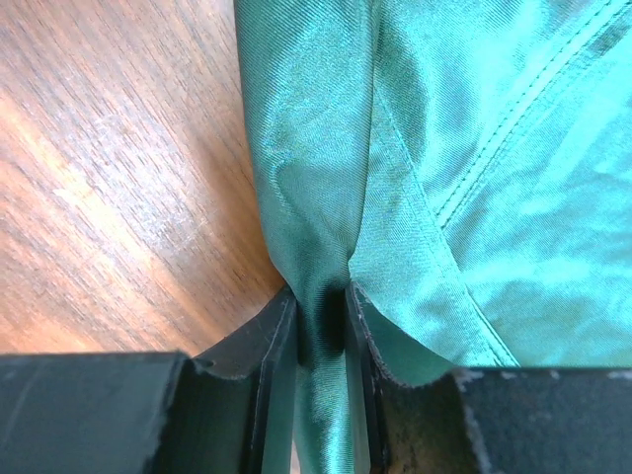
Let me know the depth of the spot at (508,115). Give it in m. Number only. 0.14
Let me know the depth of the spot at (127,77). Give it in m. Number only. 0.11
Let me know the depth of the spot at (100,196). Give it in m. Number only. 0.12
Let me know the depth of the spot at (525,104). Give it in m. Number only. 0.15
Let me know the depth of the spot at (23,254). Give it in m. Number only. 0.13
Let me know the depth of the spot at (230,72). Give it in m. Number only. 0.12
